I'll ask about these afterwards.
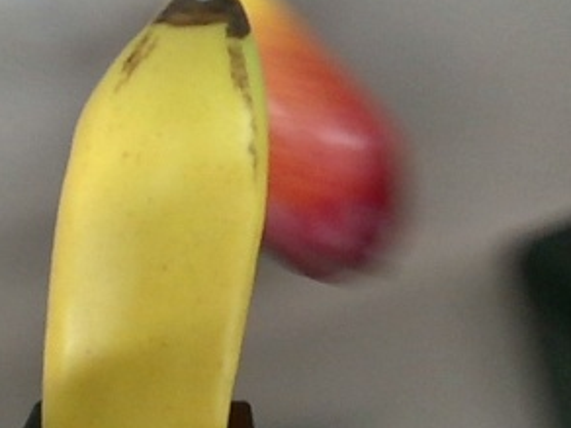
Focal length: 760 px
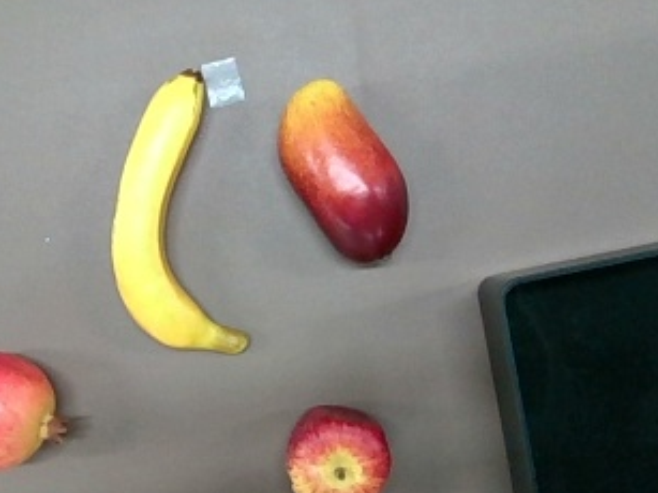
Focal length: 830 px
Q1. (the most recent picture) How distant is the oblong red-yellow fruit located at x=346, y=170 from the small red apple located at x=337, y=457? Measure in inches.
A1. 7.1

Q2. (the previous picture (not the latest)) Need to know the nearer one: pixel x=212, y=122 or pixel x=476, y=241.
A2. pixel x=212, y=122

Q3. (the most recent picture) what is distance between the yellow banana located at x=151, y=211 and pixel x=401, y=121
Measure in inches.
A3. 7.1

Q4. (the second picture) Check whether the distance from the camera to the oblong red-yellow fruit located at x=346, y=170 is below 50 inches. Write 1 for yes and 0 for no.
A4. 1

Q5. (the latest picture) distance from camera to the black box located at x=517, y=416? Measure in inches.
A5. 19.4

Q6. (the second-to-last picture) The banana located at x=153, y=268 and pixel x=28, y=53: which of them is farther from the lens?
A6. pixel x=28, y=53

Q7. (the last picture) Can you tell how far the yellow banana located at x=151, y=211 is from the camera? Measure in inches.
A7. 21.1

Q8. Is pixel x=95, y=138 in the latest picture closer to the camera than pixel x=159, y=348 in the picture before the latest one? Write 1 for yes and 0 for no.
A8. 0

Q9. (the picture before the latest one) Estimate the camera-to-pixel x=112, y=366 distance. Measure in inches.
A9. 4.7

